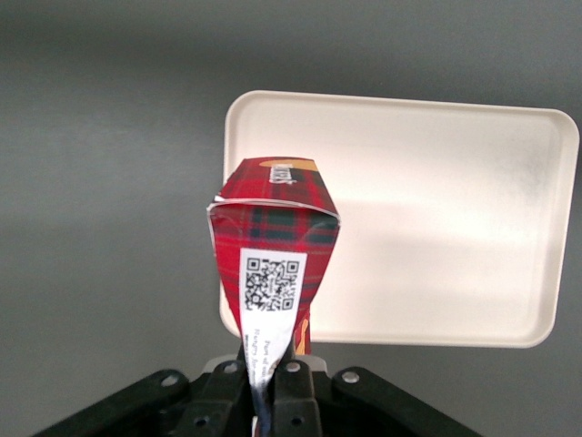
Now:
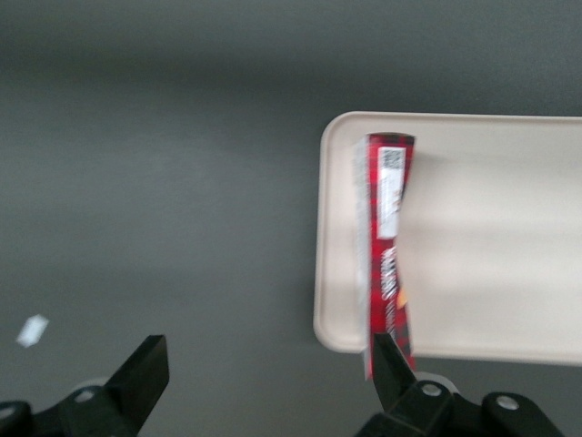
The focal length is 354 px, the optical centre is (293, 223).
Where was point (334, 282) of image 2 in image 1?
hidden
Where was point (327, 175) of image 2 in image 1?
[234, 155]
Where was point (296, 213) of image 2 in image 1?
[202, 194]
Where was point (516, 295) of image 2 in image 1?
[423, 278]
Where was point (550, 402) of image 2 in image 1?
[456, 384]
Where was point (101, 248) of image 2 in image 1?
out of view
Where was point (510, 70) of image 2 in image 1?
[412, 56]
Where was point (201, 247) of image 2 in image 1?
[102, 230]
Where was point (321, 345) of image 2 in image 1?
[231, 333]
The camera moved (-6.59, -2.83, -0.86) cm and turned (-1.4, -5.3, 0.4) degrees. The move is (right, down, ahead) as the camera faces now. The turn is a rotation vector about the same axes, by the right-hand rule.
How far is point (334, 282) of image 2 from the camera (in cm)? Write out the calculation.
Same point in image 1: hidden, so can't triangulate
Depth: about 40.4 cm
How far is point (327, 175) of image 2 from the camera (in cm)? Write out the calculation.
Same point in image 1: (234, 155)
Lens distortion: small
With the camera's turn undone = (234, 155) rotated by (1.4, 5.3, -0.4) degrees = (267, 147)
Parallax in x = 267 - 327 = -60 px
Pixels from centre = 267 - 293 = -26 px
Depth = (focal length * move right - pixels from centre * move ahead) / parallax = (354 * (-6.59) - (-26) * (-0.86)) / (-60) = (-2332.86 - 22.36) / (-60) = -2355.22 / (-60) = 39.3 cm
